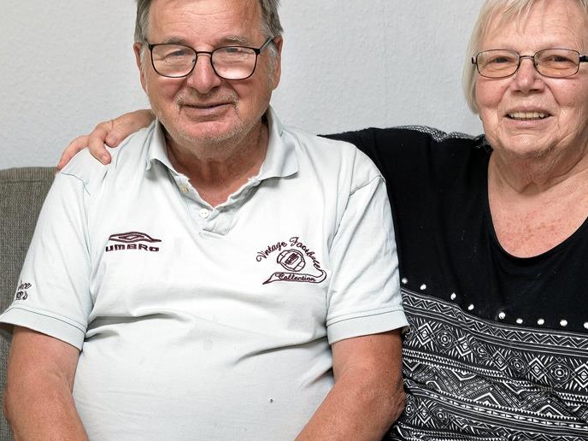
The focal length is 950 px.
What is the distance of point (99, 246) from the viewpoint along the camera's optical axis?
5.59ft

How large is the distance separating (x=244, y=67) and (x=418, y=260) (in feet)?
1.54

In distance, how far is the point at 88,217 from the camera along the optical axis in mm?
1726

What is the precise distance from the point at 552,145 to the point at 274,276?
20.6 inches

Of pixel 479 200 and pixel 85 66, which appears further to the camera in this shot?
pixel 85 66

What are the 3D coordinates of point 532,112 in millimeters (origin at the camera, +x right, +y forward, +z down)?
(410, 1611, -185)

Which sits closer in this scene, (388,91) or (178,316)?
(178,316)

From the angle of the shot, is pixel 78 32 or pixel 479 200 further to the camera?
pixel 78 32

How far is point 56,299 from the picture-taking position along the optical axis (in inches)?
65.9

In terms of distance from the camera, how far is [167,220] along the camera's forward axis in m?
1.71

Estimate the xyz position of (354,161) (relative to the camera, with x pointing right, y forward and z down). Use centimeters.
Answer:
(11, 178, -11)

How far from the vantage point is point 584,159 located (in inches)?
64.8

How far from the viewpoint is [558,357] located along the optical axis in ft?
5.07

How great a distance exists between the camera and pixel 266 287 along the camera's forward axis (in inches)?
64.7

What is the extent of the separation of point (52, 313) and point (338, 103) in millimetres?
966

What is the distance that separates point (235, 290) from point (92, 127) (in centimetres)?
85

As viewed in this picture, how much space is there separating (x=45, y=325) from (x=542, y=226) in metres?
0.87

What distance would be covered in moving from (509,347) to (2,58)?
1399mm

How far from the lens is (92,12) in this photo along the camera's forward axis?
7.43 ft

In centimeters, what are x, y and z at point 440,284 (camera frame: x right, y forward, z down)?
(26, 169, 11)

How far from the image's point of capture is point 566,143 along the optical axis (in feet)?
5.21
